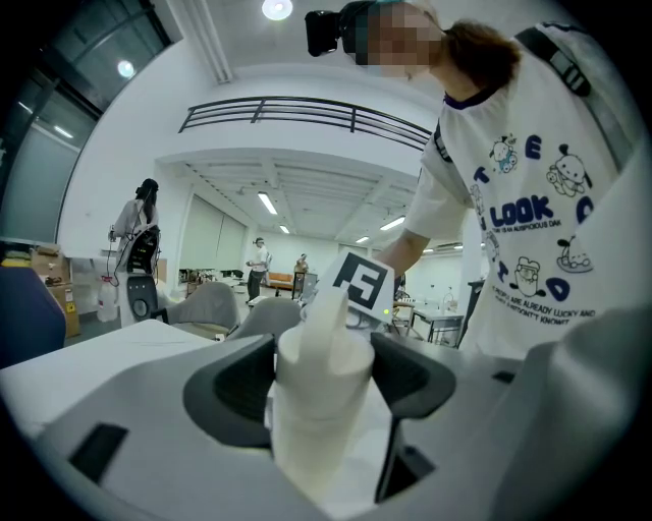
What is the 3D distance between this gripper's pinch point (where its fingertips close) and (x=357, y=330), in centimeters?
6.6

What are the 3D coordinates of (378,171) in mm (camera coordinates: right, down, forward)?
(734, -1188, 1834)

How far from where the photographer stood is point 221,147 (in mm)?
1535

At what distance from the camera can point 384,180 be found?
2189mm

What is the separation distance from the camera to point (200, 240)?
3.243m

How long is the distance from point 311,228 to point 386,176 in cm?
328.6

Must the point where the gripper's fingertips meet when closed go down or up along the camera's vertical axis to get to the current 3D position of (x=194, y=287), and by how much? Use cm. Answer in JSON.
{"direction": "down", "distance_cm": 59.1}

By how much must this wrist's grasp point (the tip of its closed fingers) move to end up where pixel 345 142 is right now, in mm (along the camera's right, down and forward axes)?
(275, -1563, 1580)

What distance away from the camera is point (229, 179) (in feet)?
9.121

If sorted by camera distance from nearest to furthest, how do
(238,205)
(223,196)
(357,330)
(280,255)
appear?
(357,330), (223,196), (238,205), (280,255)

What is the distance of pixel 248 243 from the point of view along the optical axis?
509.7 cm

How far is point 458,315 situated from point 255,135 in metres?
3.585

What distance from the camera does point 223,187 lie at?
3161mm

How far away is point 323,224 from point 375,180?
2556 mm

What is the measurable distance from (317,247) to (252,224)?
2555mm

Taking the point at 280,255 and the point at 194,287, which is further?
the point at 280,255

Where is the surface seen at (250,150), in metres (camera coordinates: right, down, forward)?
(-0.957, -1.423, 1.625)

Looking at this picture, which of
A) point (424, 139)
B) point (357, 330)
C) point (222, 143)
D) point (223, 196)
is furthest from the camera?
point (223, 196)

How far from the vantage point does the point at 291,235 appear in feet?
17.848

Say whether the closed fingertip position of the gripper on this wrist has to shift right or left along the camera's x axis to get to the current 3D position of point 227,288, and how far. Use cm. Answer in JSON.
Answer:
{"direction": "left", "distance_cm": 59.2}

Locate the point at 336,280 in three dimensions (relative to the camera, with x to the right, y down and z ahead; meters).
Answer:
(0.014, 0.024, 0.170)

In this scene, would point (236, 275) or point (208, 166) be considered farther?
point (236, 275)

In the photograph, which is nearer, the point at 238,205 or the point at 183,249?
the point at 183,249

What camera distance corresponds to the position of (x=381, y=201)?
3.190 m

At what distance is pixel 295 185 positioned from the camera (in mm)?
2951

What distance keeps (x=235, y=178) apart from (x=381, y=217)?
3696 mm

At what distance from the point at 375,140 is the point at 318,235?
378.3cm
